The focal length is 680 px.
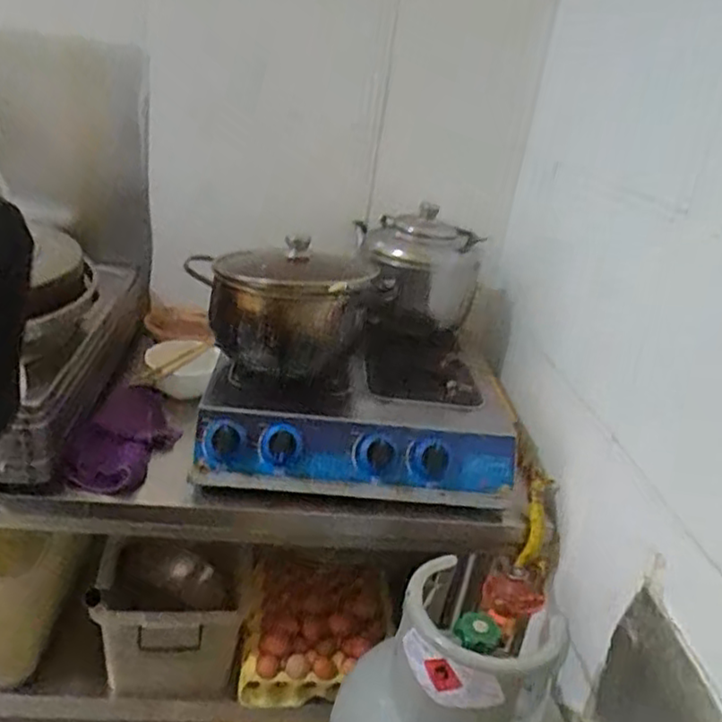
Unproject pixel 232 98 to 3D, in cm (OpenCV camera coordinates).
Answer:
(-28.3, -57.6, 150.6)

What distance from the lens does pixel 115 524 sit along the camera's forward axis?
3.145 feet

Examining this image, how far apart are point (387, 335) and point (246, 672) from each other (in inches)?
25.16

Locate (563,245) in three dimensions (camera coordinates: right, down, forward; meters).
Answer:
(0.362, -0.206, 1.223)

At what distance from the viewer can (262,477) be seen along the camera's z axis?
97.2 cm

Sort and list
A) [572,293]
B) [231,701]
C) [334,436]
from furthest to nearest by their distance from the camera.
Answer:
[572,293] → [231,701] → [334,436]

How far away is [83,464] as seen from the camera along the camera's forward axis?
95.1 centimetres

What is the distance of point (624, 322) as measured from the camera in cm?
127.5

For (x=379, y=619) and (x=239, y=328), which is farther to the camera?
(x=379, y=619)

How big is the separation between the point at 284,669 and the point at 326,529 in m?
0.34

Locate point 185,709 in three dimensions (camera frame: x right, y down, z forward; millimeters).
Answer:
(-300, 596, 1174)

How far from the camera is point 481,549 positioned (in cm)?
102.4

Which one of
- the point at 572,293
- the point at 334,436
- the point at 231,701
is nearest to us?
the point at 334,436

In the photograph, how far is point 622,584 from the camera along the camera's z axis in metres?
0.98

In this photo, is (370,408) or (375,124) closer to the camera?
(370,408)

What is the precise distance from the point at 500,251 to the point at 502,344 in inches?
8.93

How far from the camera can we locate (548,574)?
3.443 ft

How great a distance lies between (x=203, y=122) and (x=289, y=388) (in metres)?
0.84

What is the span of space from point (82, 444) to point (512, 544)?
0.65 m

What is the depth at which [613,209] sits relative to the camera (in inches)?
40.47

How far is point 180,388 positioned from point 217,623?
0.40m

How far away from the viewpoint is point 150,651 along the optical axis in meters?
1.14

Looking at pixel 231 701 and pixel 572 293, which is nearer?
pixel 231 701
